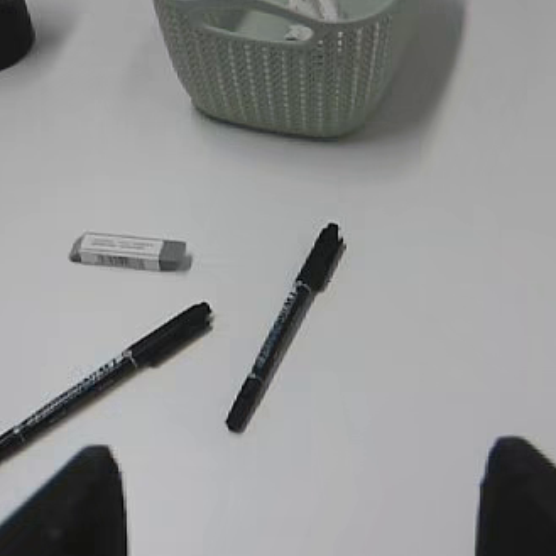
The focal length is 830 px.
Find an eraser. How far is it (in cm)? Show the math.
Pixel: (98, 247)
Edges: (76, 246), (185, 258)
Apparent span = sqrt((185 - 76)^2 + (258 - 246)^2) = 110 px
Actual span ≈ 6.0 cm
Distance = focal length * actual span / apparent span = 830 * 6.0 / 110 = 45.3 cm
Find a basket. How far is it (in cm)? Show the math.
Pixel: (222, 36)
Edges: (168, 49), (406, 49)
Apparent span = 406 - 168 = 238 px
Actual span ≈ 14.1 cm
Distance = focal length * actual span / apparent span = 830 * 14.1 / 238 = 49.2 cm
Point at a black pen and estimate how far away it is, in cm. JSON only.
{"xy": [181, 330], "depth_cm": 41.7}
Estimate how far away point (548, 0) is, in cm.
60.5
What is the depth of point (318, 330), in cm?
42.6
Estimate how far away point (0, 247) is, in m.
0.46
